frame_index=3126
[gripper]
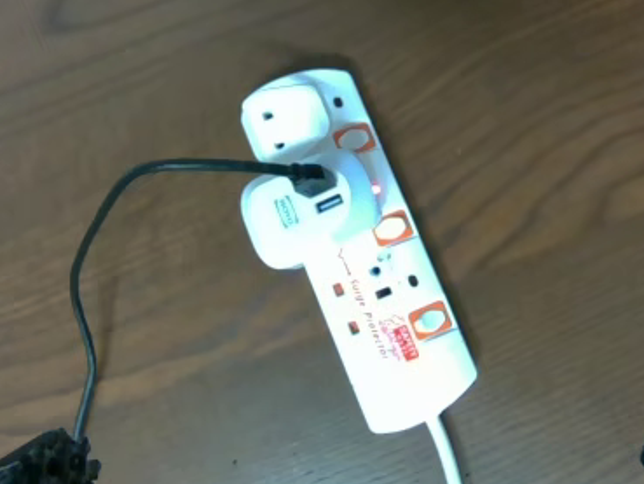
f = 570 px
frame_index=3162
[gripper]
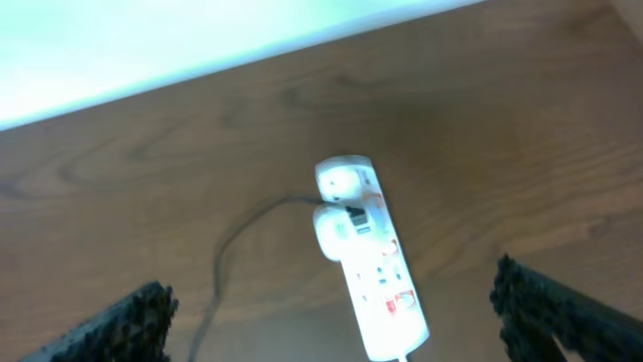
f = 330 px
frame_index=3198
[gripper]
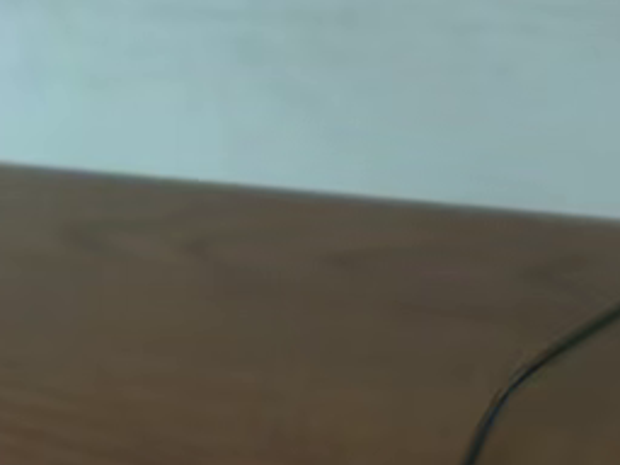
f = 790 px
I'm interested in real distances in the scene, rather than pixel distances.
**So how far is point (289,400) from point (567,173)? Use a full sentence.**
In the real scene, point (289,400) and point (567,173) are separated by 30.2 cm, point to point.

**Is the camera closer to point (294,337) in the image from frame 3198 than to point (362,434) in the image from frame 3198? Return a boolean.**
false

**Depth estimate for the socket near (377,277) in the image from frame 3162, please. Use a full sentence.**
The photo places the socket near (377,277) in the image from frame 3162 at a depth of 34.6 cm.

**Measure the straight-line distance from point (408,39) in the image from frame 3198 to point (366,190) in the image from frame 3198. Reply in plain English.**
Straight-line distance, point (408,39) in the image from frame 3198 to point (366,190) in the image from frame 3198: 12.6 cm.

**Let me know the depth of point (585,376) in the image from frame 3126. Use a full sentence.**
The distance between the lens and point (585,376) in the image from frame 3126 is 30.8 cm.

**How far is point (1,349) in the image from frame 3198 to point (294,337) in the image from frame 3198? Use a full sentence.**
Point (1,349) in the image from frame 3198 and point (294,337) in the image from frame 3198 are 16.8 cm apart.

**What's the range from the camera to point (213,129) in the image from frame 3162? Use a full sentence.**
Point (213,129) in the image from frame 3162 sits 45.6 cm from the camera.

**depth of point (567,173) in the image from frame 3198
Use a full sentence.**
From where the picture was taken, point (567,173) in the image from frame 3198 is about 58.6 cm away.

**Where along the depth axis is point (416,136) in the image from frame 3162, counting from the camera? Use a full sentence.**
Point (416,136) in the image from frame 3162 is at a depth of 41.7 cm.

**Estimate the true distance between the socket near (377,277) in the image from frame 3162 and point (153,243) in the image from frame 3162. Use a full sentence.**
The Euclidean distance from the socket near (377,277) in the image from frame 3162 to point (153,243) in the image from frame 3162 measures 27.8 cm.

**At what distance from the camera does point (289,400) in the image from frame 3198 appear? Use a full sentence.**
From the lens, point (289,400) in the image from frame 3198 is about 41.0 cm away.

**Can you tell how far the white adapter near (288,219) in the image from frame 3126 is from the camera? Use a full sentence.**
Along the camera's viewing axis, the white adapter near (288,219) in the image from frame 3126 is 29.5 cm out.

